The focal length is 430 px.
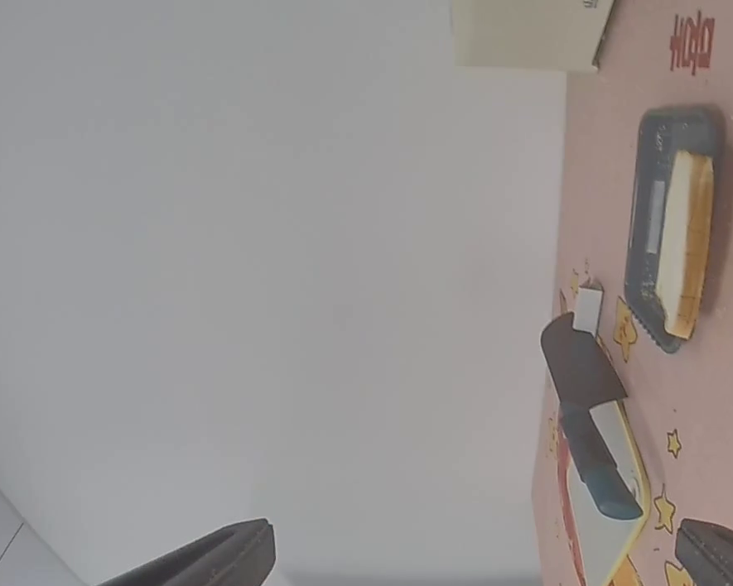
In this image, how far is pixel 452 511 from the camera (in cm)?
99.7

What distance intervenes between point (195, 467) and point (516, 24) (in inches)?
46.64

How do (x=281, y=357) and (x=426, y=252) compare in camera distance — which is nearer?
(x=426, y=252)

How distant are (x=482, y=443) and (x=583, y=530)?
42.3 cm

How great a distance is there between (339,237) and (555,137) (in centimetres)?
37.7

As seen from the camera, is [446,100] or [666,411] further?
[446,100]

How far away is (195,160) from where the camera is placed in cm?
71.6

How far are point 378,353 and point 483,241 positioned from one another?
29.2 centimetres

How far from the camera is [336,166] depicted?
2.210 ft

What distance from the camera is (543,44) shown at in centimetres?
37.7

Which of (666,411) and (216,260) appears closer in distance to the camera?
(666,411)

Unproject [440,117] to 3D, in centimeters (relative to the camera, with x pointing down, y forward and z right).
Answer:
(-25.9, 60.6, 10.0)

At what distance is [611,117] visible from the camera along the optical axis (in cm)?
35.9

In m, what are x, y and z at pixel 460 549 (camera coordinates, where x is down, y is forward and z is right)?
(0.724, 1.076, 0.234)

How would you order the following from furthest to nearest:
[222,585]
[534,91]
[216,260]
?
[216,260], [534,91], [222,585]

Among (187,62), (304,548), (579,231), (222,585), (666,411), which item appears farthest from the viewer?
(304,548)

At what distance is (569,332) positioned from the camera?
0.439 meters

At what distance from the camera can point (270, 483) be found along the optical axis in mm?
1063

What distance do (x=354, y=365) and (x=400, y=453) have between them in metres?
0.252

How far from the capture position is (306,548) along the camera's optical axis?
3.911 ft

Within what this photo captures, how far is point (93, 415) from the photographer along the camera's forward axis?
1091 millimetres

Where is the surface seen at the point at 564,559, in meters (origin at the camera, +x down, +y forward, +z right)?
(0.419, 0.546, 0.288)

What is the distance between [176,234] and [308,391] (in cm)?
39.5
